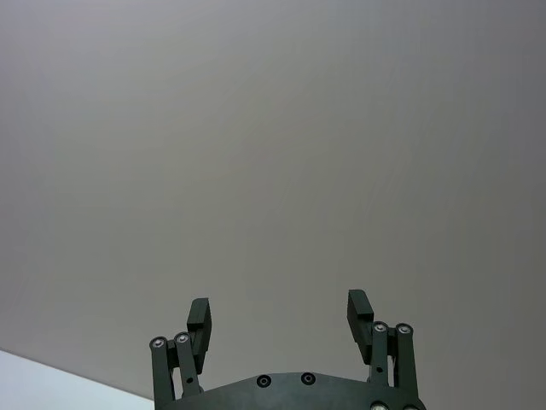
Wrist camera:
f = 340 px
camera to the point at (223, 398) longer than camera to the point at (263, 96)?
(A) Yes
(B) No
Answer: (B) No
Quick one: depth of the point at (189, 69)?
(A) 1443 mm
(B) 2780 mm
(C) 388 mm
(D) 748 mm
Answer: (C) 388 mm
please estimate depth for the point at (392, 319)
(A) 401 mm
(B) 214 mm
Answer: (A) 401 mm
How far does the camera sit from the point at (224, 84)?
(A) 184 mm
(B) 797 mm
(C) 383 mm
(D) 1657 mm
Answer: (C) 383 mm
